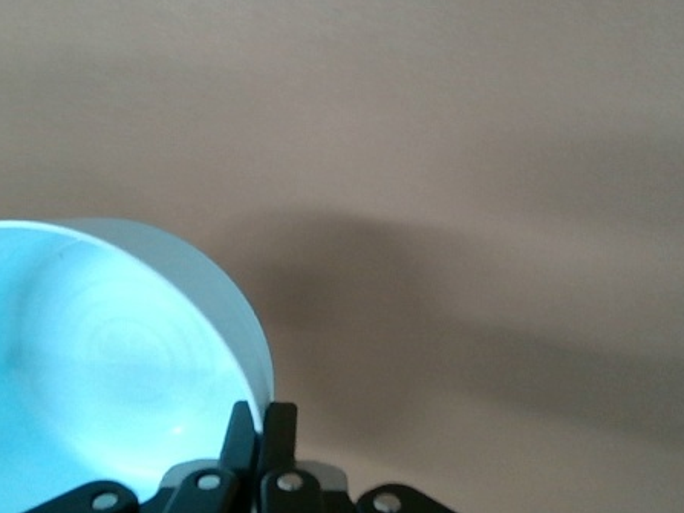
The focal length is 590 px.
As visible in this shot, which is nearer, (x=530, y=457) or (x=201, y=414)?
(x=201, y=414)

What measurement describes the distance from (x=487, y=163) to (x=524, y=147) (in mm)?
15

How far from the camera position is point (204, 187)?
0.276m

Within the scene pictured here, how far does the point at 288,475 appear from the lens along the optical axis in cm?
12.2

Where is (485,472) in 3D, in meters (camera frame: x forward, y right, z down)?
(0.284, 0.066, 0.100)

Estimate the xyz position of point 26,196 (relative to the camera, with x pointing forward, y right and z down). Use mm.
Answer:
(303, -167, -32)

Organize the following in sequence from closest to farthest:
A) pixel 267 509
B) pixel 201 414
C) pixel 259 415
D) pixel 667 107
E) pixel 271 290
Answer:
pixel 267 509
pixel 259 415
pixel 201 414
pixel 667 107
pixel 271 290

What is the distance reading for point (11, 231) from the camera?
15.9cm

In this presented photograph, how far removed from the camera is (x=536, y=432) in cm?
27.2

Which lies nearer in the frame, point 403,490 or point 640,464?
point 403,490

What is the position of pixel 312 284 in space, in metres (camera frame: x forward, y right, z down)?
(0.278, -0.014, 0.013)

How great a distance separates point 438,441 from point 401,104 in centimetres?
15.7

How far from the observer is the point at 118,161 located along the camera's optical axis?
28.3 cm

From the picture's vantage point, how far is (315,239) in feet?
0.887

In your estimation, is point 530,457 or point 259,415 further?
point 530,457

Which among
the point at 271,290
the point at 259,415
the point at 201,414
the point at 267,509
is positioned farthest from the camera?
the point at 271,290

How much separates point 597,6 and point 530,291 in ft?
0.371

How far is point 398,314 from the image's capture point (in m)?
0.272

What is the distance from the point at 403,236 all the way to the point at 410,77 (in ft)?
0.221

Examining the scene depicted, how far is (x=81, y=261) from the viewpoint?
180 mm

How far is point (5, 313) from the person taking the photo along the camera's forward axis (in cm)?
18.2

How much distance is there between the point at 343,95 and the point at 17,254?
0.141 metres

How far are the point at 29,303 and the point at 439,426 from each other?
18.7cm
